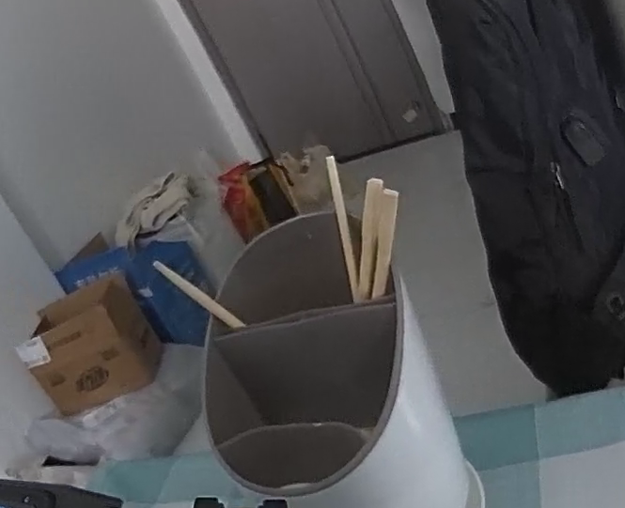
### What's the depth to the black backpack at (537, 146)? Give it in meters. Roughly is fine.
Approximately 0.41 meters.

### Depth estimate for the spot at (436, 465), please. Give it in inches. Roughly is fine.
Approximately 10 inches.

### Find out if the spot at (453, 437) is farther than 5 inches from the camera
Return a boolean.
True

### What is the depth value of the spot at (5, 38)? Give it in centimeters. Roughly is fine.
Approximately 152 centimeters.

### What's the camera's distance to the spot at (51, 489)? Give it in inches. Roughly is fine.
Approximately 8 inches.

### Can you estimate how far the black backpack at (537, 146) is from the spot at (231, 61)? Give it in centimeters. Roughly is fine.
Approximately 240 centimeters.

